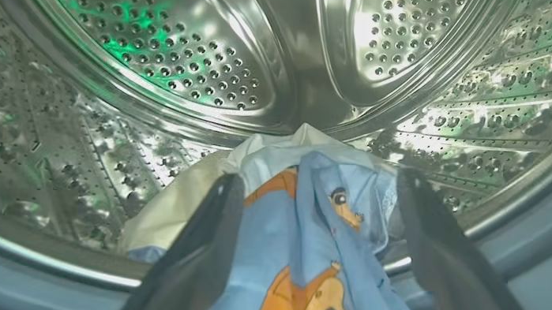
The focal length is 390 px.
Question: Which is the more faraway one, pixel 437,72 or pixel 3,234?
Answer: Pixel 437,72

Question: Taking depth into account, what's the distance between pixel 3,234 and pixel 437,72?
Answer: 32.8 cm

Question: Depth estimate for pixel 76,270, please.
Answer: 20.5 cm

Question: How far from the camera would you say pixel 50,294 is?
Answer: 19.2 cm

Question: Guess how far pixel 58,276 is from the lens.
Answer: 20.2 cm

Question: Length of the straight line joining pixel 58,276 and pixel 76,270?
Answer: 0.7 cm

